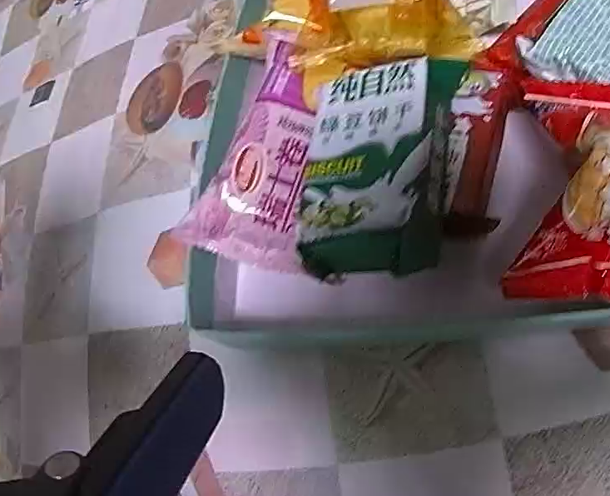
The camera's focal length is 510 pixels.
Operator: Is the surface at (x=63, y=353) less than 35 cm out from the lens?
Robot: yes
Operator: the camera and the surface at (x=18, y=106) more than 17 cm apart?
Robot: yes
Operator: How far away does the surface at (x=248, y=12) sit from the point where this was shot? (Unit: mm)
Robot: 255
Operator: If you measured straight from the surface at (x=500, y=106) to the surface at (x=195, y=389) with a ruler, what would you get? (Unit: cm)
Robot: 14.6
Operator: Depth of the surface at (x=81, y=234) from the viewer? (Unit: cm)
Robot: 27.1
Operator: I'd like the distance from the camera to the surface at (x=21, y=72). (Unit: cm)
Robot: 37.4
